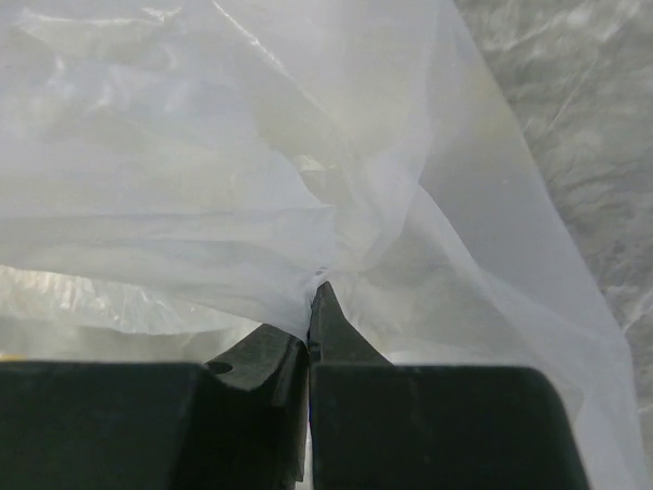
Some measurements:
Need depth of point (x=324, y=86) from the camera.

169 millimeters.

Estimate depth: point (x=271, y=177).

179 millimeters.

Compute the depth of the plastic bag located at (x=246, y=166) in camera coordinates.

181 millimeters.

